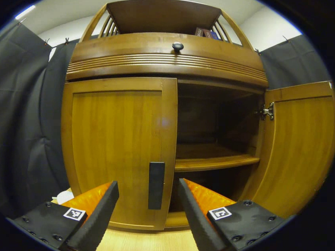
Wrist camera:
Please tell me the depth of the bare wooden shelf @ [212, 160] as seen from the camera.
Around 0.321 m.
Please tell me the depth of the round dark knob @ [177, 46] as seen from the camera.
Around 0.237 m.
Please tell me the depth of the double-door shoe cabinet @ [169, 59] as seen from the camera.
Around 0.253 m.
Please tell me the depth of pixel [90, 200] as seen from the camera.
Around 0.082 m.
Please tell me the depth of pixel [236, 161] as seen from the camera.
Around 0.300 m.
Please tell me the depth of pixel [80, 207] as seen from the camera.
Around 0.066 m.
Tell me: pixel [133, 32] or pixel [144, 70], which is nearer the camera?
Pixel [144, 70].
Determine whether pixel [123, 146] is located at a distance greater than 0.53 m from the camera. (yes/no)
No.
